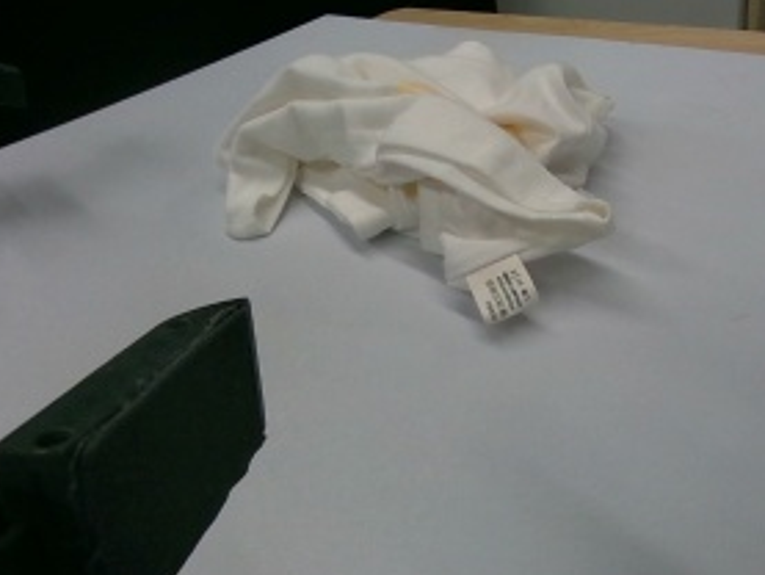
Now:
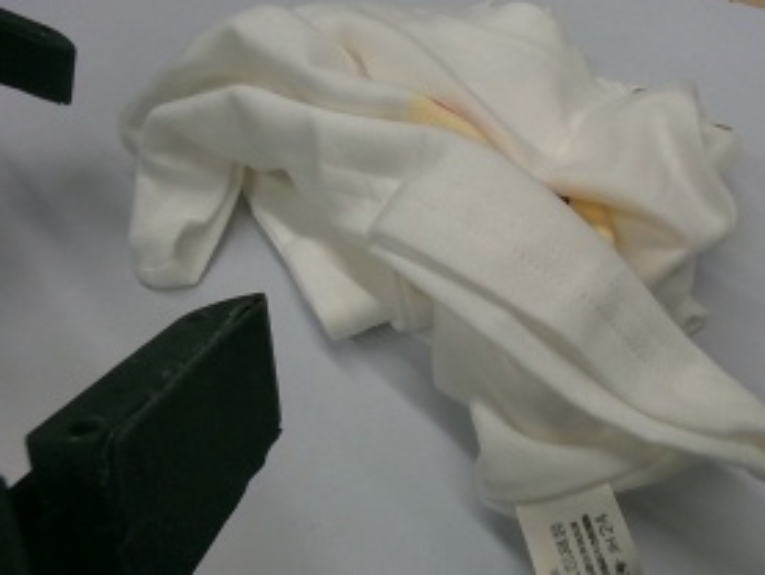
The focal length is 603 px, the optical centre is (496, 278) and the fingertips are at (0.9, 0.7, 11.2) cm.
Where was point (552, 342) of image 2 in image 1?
[476, 177]
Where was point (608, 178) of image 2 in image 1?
[512, 107]
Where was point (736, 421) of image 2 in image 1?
[578, 203]
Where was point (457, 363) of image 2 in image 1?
[431, 221]
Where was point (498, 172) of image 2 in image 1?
[444, 105]
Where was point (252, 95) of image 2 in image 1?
[303, 104]
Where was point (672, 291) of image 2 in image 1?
[569, 179]
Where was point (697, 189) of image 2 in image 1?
[565, 109]
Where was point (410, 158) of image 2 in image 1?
[396, 111]
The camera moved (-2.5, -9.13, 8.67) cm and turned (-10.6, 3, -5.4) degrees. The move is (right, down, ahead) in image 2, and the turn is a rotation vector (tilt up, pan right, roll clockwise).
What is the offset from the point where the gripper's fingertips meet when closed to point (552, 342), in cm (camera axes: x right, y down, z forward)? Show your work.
In image 1: (476, 177)
Lens distortion: small
With the camera's turn undone = (476, 177) rotated by (10.6, -3, 5.4) degrees = (458, 54)
Disparity in y = 54 - 342 = -288 px
Pixels from centre = 54 - 278 = -224 px
Depth = (focal length × move down - pixels from centre × move ahead) / disparity = (603 × (-9.13) - (-224) × 8.67) / (-288) = (-5505.39 - (-1942.08)) / (-288) = -3563.31 / (-288) = 12.4 cm
Right of the camera = (x - centre x) × depth / focal length = (552 - 496) × 12.4 / 603 = 1.2 cm
Down from the camera = (y - centre y) × depth / focal length = (342 - 278) × 12.4 / 603 = 1.3 cm
Offset = (right, down, depth) - fingertips = (1.2, 1.3, 12.4) - (0.9, 0.7, 11.2) = (0.3, 0.6, 1.2) cm
Between the fingers? maybe
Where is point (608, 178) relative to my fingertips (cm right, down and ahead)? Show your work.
In image 1: (512, 107)
Lens distortion: small
With the camera's turn undone = (512, 107) rotated by (10.6, -3, 5.4) degrees = (503, -20)
Disparity in y = -20 - 178 = -198 px
Pixels from centre = -20 - 278 = -298 px
Depth = (focal length × move down - pixels from centre × move ahead) / disparity = (603 × (-9.13) - (-298) × 8.67) / (-198) = (-5505.39 - (-2583.66)) / (-198) = -2921.73 / (-198) = 14.8 cm
Right of the camera = (x - centre x) × depth / focal length = (608 - 496) × 14.8 / 603 = 2.7 cm
Down from the camera = (y - centre y) × depth / focal length = (178 - 278) × 14.8 / 603 = -2.5 cm
Offset = (right, down, depth) - fingertips = (2.7, -2.5, 14.8) - (0.9, 0.7, 11.2) = (1.8, -3.2, 3.6) cm
Between the fingers? no
